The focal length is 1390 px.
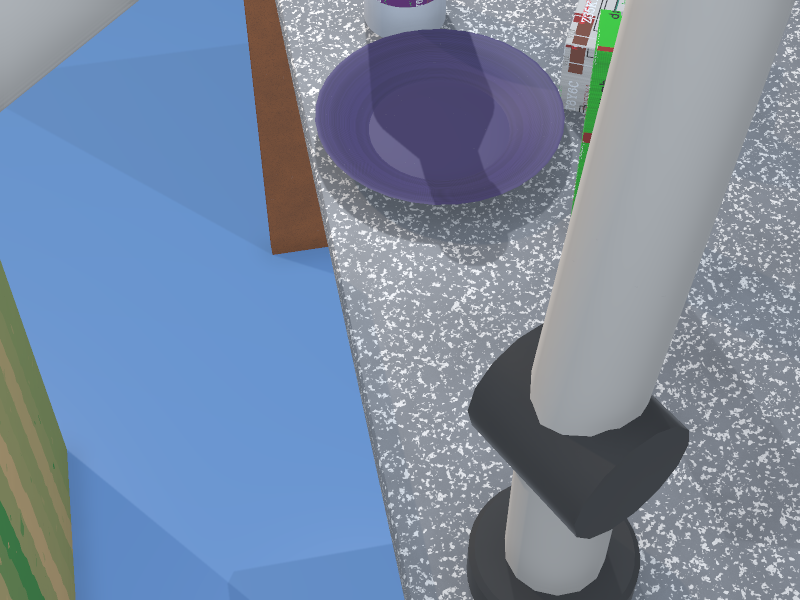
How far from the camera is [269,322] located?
2113mm

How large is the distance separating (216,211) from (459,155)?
44.48 inches

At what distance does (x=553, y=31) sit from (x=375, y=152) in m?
0.23

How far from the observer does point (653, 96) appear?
584mm

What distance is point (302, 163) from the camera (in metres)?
2.05

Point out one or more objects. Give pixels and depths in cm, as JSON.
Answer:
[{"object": "plate", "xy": [439, 116], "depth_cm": 120.6}]

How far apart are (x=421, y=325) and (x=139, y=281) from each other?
117.1 cm

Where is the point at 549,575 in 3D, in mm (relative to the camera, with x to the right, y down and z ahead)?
(94, 173, 875)

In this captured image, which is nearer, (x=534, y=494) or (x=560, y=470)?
(x=560, y=470)

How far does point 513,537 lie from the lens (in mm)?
876

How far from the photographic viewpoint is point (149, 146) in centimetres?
234.2

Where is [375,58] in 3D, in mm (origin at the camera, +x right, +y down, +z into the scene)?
(-22, -214, 1231)

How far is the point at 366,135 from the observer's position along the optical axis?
3.906 ft

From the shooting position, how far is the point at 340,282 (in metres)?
1.10

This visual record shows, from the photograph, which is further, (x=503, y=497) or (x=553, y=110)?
(x=553, y=110)

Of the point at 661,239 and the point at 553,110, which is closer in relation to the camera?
the point at 661,239

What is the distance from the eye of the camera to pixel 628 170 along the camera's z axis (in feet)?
2.02

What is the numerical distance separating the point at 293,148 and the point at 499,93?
83.7 cm
